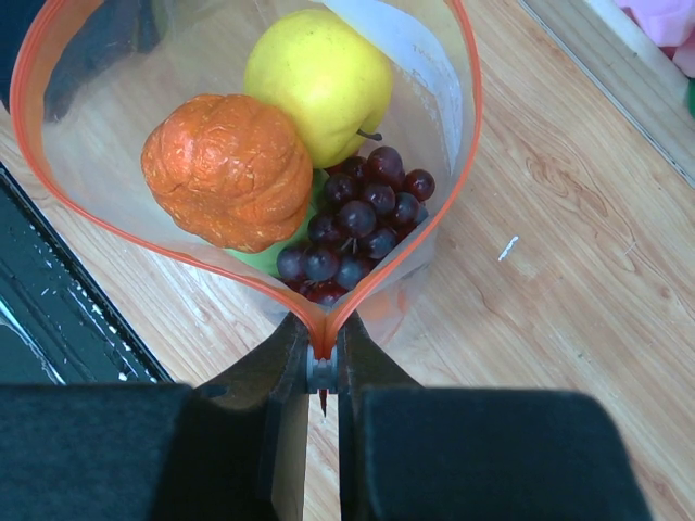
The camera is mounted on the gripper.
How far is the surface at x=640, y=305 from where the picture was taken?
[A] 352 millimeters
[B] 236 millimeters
A
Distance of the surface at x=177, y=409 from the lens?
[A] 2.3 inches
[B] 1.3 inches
B
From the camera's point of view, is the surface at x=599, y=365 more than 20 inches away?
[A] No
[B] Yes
A
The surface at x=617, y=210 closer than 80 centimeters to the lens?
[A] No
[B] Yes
B
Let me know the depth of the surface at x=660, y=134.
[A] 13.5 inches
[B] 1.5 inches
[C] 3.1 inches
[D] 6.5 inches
A
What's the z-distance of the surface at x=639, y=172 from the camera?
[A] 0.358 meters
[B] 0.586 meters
A
